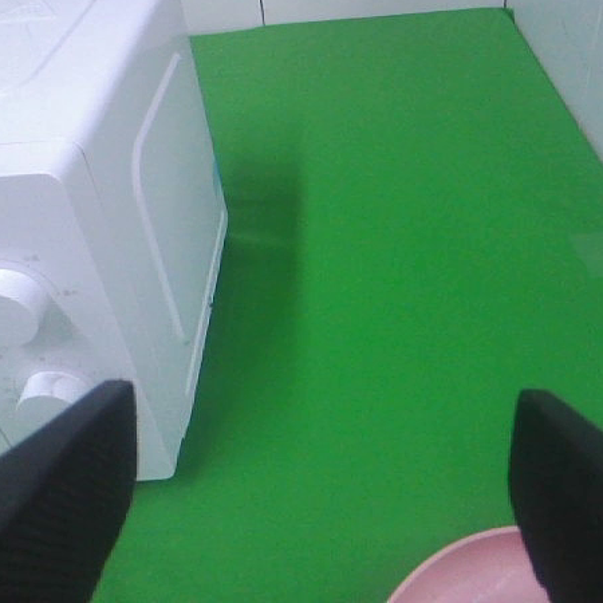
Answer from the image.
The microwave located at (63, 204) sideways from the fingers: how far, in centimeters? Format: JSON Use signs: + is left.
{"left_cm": 11.4}
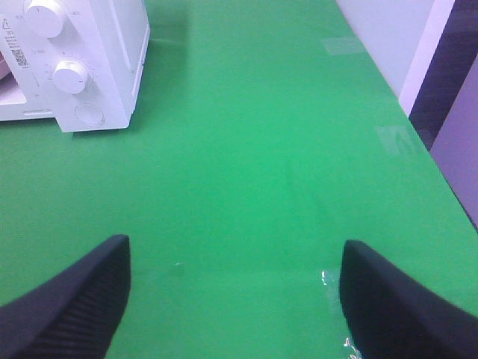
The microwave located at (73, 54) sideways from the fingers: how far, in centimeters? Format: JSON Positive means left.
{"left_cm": 18.0}
